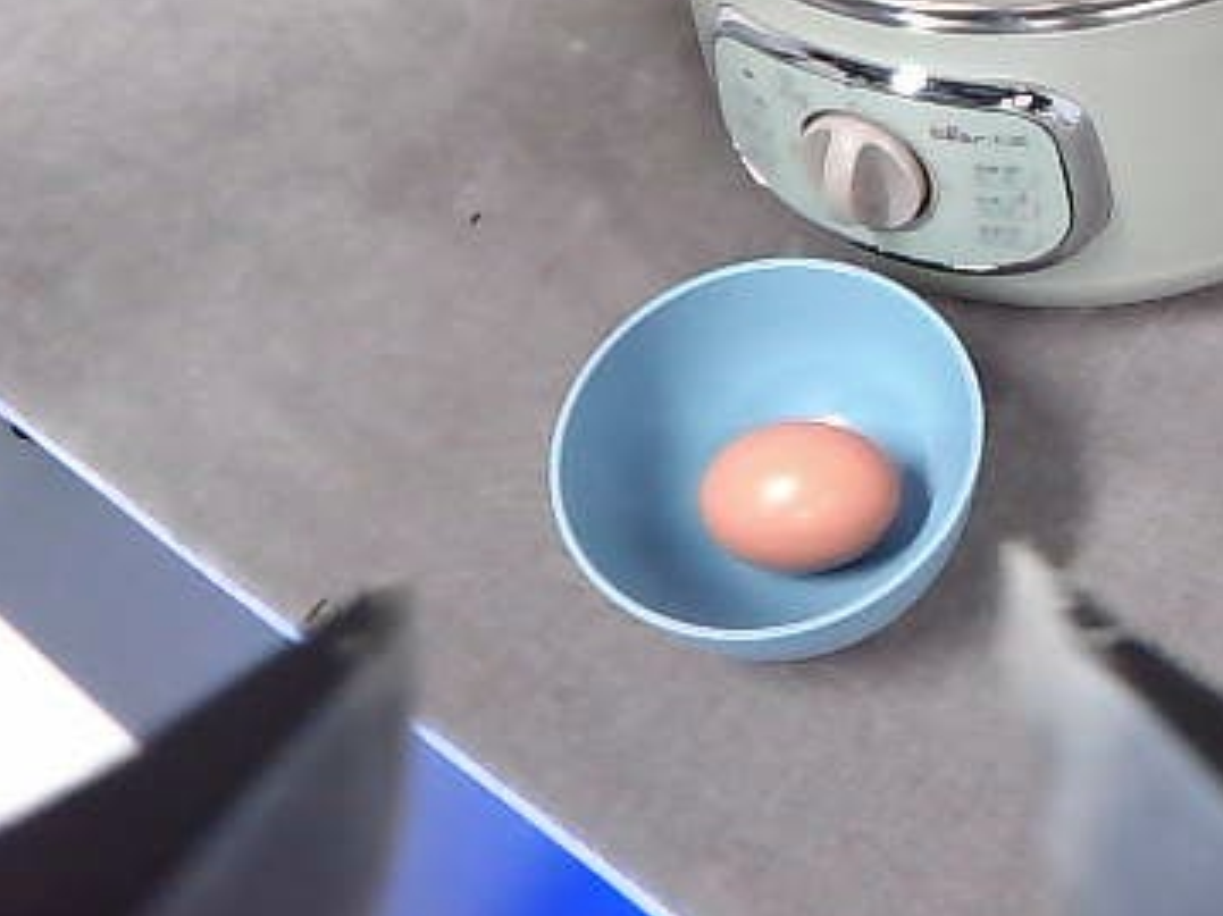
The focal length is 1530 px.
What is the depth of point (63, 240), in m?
0.606
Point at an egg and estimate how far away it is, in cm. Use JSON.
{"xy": [802, 495], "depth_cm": 42.2}
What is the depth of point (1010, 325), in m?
0.483
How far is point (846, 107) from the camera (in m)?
0.410
